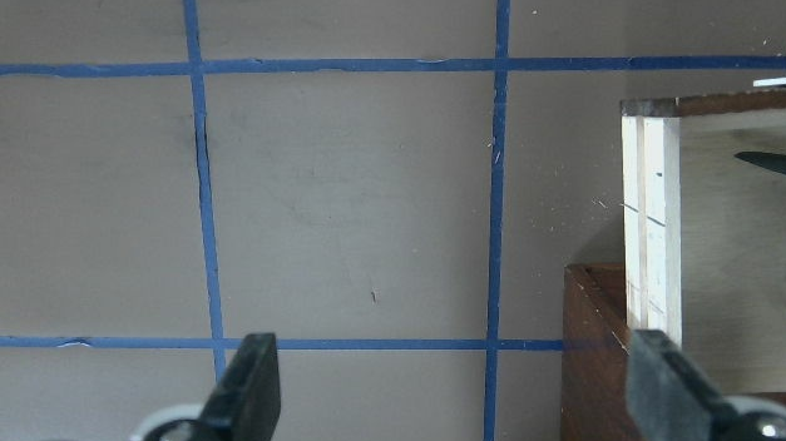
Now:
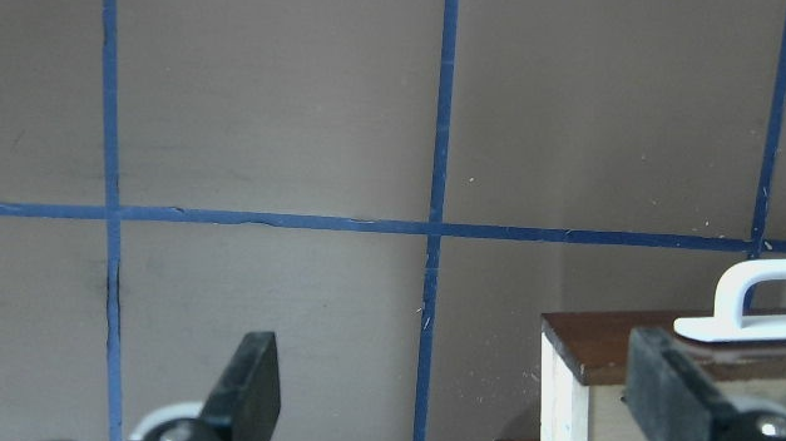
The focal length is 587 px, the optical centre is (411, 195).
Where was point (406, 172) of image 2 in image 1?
[472, 8]
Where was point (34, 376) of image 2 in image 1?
[133, 231]
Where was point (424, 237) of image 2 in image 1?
[491, 73]
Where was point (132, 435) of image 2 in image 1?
[227, 282]
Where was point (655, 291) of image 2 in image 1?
hidden
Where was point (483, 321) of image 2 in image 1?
[550, 152]
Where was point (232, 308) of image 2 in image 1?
[313, 154]
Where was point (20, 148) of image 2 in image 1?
[105, 10]
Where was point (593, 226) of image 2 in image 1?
[654, 51]
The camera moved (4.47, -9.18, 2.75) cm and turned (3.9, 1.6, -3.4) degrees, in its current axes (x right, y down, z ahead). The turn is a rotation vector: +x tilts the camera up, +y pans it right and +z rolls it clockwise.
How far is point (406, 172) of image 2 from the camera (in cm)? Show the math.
In image 1: (472, 8)
Lens distortion: small
Corrected for the turn = (472, 8) rotated by (-3.9, -1.6, 3.4) degrees = (464, 55)
Shift in y = 55 - 172 = -117 px
Pixels from centre = 55 - 195 = -140 px
Depth = (focal length * move down - pixels from centre * move ahead) / shift = (587 * (-9.18) - (-140) * 2.75) / (-117) = (-5388.66 - (-385)) / (-117) = -5003.66 / (-117) = 42.8 cm
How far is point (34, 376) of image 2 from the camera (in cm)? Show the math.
In image 1: (133, 231)
Lens distortion: small
Corrected for the turn = (133, 231) rotated by (-3.9, -1.6, 3.4) degrees = (108, 255)
Shift in y = 255 - 376 = -121 px
Pixels from centre = 255 - 195 = 60 px
Depth = (focal length * move down - pixels from centre * move ahead) / shift = (587 * (-9.18) - 60 * 2.75) / (-121) = (-5388.66 - 165) / (-121) = -5553.66 / (-121) = 45.9 cm
